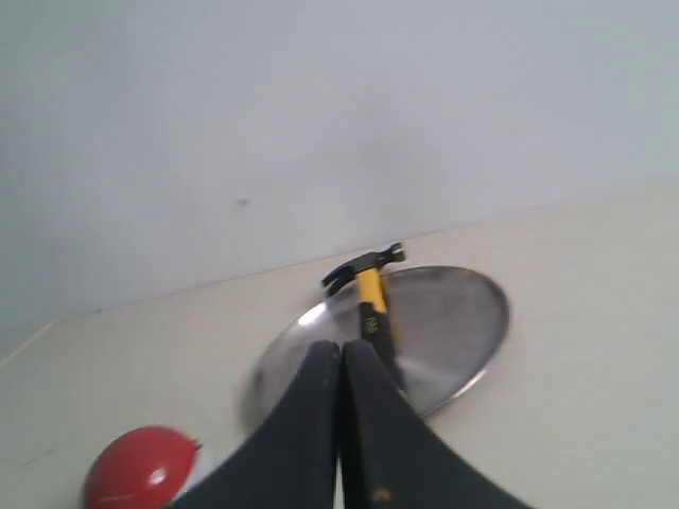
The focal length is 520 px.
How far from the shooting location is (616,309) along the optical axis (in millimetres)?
448

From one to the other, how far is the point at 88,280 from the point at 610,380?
84.8cm

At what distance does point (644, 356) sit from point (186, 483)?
35.0cm

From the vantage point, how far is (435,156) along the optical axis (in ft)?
2.247

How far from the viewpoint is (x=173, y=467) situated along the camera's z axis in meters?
0.388

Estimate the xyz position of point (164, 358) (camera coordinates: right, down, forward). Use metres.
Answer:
(-0.234, 0.166, 0.708)

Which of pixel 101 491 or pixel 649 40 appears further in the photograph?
pixel 649 40

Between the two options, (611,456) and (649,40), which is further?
(649,40)

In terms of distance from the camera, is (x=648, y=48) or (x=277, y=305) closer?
(x=648, y=48)

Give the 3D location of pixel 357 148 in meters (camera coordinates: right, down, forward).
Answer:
(0.025, -0.117, 0.706)

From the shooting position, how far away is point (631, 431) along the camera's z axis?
343 millimetres

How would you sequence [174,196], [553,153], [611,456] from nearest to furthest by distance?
[611,456] < [553,153] < [174,196]

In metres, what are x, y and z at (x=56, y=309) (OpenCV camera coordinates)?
(-0.531, 0.139, 0.995)

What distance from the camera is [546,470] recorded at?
34.2 centimetres

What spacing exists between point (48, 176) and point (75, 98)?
154 millimetres

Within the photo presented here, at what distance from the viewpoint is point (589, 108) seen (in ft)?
1.994

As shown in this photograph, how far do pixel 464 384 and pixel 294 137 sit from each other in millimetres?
423

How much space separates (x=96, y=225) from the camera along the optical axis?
86.9 centimetres

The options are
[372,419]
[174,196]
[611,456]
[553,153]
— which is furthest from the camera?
[174,196]

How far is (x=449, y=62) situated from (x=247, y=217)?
0.369 meters

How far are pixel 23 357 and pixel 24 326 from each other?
5.80 inches

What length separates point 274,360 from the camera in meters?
0.585

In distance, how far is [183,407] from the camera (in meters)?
0.581
